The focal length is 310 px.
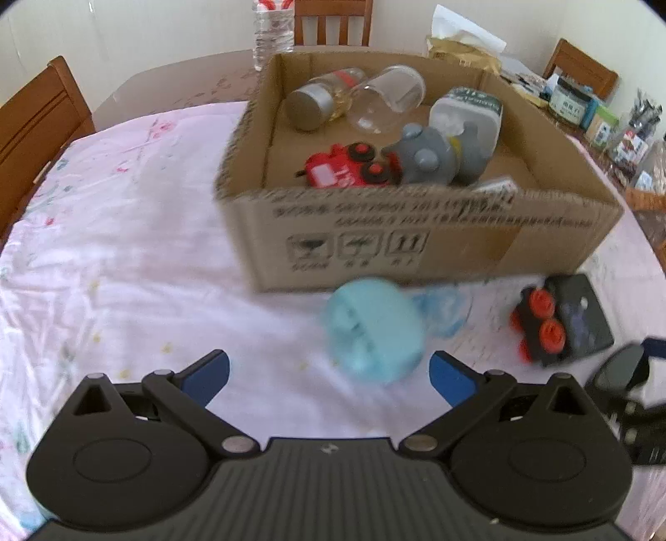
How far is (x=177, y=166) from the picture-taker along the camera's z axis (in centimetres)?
24.6

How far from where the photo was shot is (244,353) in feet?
0.530

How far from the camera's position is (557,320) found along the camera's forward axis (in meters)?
0.148

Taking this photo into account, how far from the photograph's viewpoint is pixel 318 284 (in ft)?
0.575

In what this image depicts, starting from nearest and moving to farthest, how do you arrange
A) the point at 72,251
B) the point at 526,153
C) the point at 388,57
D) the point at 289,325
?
the point at 289,325
the point at 72,251
the point at 526,153
the point at 388,57

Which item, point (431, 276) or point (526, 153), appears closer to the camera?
point (431, 276)

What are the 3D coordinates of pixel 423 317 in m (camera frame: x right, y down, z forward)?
(0.056, 0.022, 0.177)

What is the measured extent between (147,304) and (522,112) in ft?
1.175

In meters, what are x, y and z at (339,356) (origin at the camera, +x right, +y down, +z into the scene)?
(0.005, 0.039, 0.155)

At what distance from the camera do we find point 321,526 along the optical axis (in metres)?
0.038

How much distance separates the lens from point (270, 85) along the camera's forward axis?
23.4 centimetres

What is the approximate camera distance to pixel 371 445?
5.9 cm

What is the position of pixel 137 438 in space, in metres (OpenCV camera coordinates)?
(-0.044, 0.036, 0.054)

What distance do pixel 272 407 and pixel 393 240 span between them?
10.3 cm

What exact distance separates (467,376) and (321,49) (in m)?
0.600

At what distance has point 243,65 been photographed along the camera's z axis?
41.3 cm

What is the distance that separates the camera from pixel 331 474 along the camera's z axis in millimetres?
51

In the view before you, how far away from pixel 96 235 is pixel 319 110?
21.1 centimetres

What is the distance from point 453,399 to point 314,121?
0.767ft

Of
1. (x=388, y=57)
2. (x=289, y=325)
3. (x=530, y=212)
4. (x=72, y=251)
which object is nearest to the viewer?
(x=530, y=212)

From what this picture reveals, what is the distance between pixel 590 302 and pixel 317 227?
21.2cm

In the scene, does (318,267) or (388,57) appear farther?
(388,57)
